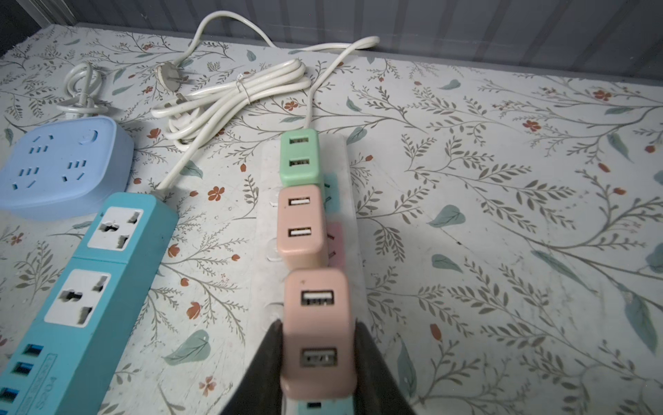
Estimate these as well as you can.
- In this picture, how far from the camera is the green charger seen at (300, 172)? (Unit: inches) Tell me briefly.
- In camera coordinates, the green charger seen at (300, 172) has a depth of 6 inches.
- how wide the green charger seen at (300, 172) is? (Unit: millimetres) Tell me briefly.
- The green charger seen at (300, 172) is approximately 25 millimetres in width.
